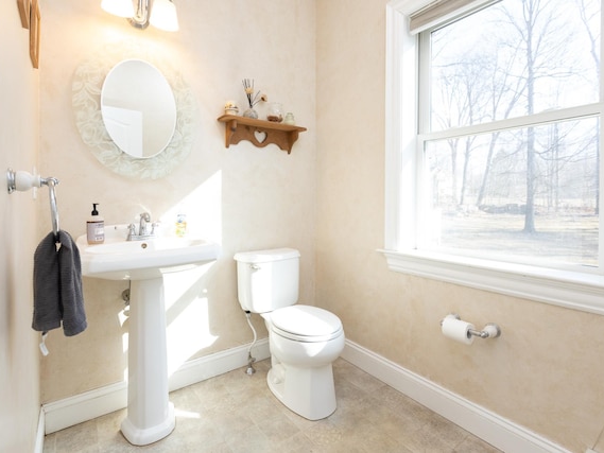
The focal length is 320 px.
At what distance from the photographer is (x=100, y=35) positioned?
1.57m

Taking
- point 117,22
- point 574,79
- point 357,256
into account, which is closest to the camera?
point 574,79

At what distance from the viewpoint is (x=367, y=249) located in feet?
6.87

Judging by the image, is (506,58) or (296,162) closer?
(506,58)

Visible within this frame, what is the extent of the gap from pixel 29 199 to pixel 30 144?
0.67ft

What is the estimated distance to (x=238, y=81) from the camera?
2042mm

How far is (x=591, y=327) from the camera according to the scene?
4.04 feet

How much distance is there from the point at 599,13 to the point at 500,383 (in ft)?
5.13

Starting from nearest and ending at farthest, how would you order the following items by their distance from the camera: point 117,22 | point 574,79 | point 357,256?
point 574,79 → point 117,22 → point 357,256

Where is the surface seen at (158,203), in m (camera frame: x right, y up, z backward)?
(-0.79, 0.13, -1.76)

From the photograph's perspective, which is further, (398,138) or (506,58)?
(398,138)

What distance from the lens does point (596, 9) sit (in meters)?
1.29

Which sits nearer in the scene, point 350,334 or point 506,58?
point 506,58

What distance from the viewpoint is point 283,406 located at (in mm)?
1736

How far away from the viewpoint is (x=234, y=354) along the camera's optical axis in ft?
6.82

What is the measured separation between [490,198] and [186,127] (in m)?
1.66

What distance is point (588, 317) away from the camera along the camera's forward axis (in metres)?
1.24

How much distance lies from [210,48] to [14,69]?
1.28 metres

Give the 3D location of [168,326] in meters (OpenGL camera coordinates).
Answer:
(-0.77, -0.58, -1.84)

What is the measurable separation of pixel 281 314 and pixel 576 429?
4.27 feet

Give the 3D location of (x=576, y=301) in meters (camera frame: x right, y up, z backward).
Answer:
(1.03, -0.28, -1.25)

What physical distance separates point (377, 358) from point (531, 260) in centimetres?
103

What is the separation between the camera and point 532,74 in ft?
4.83
